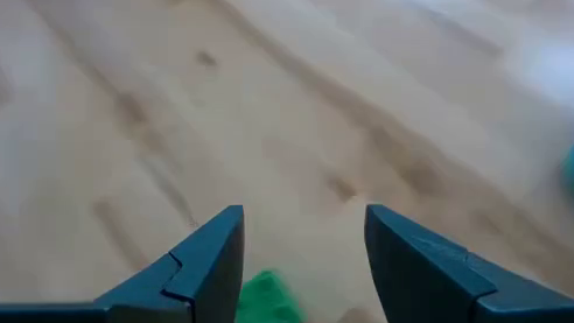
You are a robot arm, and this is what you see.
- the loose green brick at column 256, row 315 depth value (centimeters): 18.5
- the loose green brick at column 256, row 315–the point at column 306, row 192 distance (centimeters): 7.8
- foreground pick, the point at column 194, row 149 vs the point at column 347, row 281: point at column 347, row 281
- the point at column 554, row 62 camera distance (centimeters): 25.4
